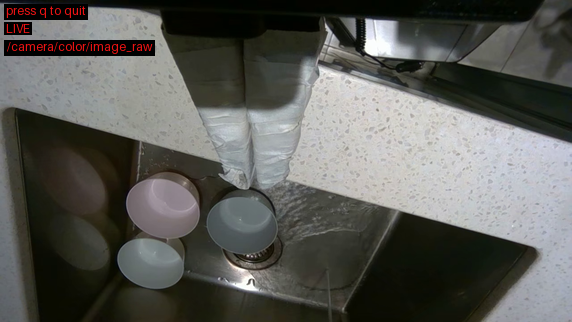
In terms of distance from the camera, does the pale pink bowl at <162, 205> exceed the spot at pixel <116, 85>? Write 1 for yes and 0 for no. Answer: 1
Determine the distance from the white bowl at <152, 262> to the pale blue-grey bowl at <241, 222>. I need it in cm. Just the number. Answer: 20.9
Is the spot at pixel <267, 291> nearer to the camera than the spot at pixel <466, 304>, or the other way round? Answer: spot at pixel <466, 304>
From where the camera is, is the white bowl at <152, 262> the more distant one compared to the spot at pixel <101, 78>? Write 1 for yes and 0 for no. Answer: 1
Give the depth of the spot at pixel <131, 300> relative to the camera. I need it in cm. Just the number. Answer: 53.5
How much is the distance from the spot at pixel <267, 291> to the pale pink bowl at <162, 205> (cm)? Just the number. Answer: 28.7
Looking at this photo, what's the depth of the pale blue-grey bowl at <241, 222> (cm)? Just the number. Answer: 54.2
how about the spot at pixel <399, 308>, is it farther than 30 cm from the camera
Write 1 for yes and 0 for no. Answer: 1
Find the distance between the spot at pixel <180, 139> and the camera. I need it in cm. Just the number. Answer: 23.6
